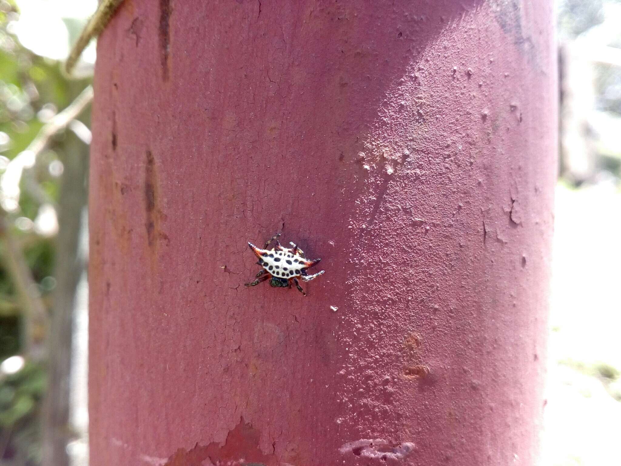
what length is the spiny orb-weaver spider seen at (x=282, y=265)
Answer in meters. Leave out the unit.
0.012
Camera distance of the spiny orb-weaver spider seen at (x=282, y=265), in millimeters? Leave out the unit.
82
